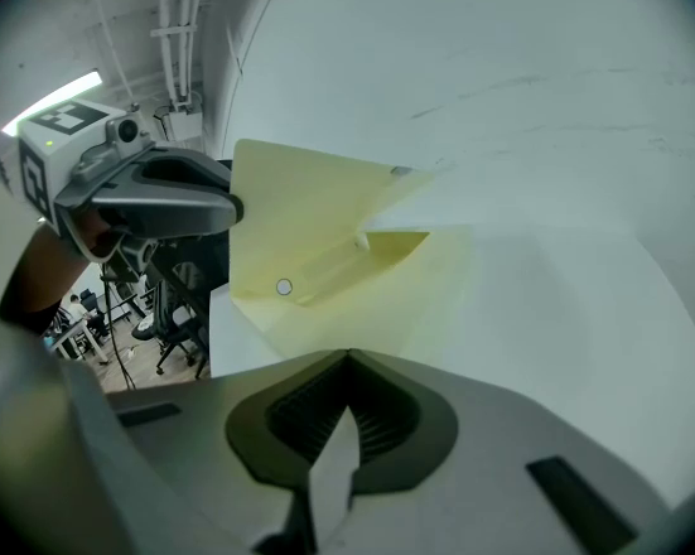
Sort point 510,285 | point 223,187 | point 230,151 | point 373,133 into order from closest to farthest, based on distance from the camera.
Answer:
point 223,187 → point 510,285 → point 373,133 → point 230,151

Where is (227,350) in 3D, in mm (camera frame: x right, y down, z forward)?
(-182, 113, 259)

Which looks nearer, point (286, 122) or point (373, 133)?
point (373, 133)

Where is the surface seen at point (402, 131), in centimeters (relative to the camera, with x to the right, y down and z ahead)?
(15.4, -40.8, 43.5)

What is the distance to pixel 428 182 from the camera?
46.1 centimetres

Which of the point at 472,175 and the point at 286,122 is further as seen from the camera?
the point at 286,122

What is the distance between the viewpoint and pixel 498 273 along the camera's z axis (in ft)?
0.736

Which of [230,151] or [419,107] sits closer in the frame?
[419,107]

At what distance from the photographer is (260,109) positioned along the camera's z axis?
960 millimetres

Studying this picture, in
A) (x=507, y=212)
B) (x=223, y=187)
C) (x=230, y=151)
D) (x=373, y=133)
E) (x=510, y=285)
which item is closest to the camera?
(x=223, y=187)

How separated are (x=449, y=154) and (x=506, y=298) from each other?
1.269ft

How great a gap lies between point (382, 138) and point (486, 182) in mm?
334

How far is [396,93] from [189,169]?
560 millimetres

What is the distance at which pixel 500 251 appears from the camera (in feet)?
0.867

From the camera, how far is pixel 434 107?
1.107ft

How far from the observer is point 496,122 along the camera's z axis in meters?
0.261

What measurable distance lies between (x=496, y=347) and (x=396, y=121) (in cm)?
58.2

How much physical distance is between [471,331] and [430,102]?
0.519 meters

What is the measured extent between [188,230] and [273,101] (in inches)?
50.02

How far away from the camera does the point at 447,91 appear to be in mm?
292

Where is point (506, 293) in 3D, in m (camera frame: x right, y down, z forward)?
(0.197, 0.023, 0.195)

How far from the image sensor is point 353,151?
23.82 inches

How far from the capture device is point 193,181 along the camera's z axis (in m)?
0.119
